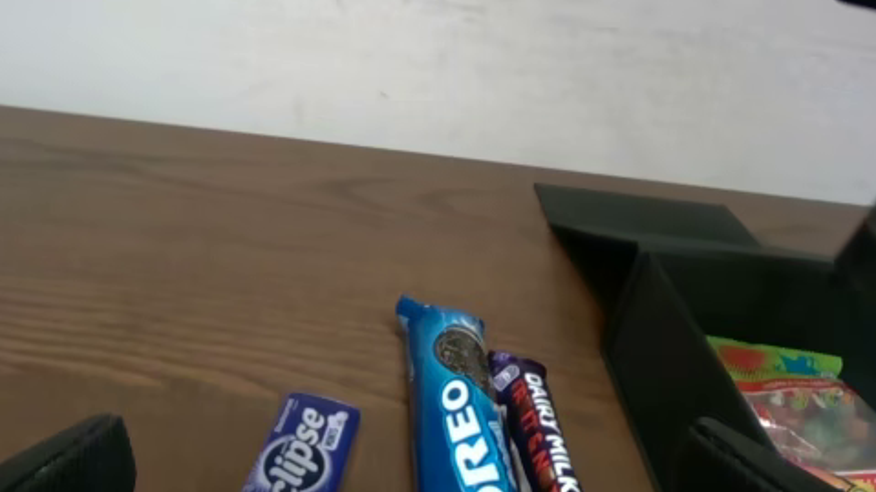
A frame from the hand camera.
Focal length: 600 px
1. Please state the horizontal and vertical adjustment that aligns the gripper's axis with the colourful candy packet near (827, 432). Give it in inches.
Shift 9.1in right and 6.4in down.
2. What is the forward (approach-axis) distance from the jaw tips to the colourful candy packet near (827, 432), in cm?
Roughly 17.0cm.
